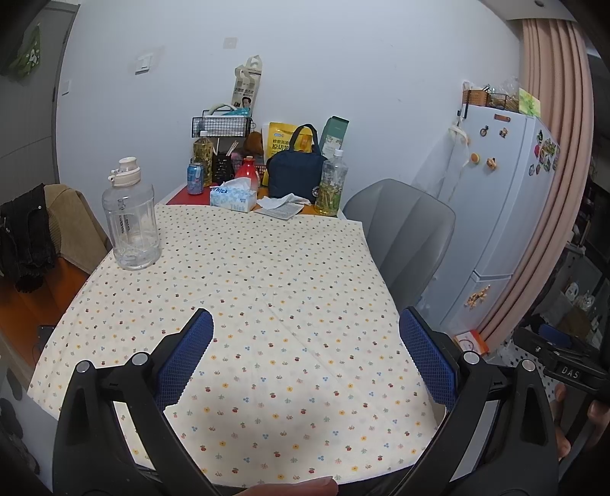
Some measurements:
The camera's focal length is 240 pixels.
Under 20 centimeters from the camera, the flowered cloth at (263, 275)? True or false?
False
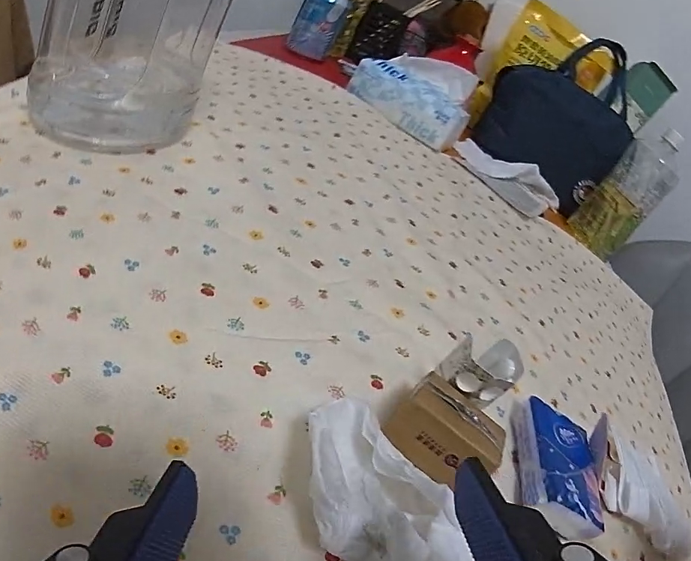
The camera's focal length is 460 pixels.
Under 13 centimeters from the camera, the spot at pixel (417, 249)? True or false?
False
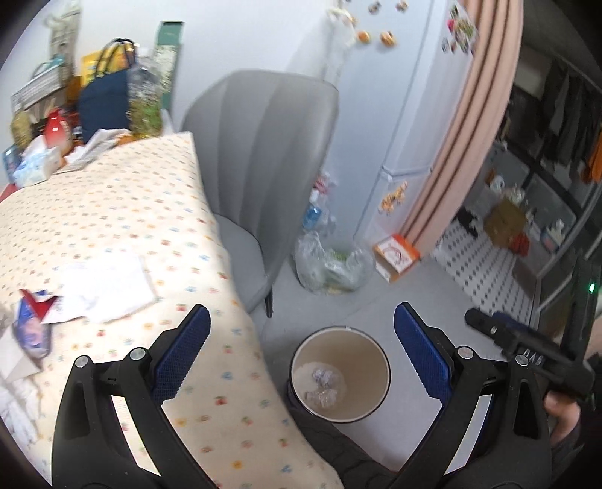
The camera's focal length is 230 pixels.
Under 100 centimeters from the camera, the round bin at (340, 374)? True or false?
True
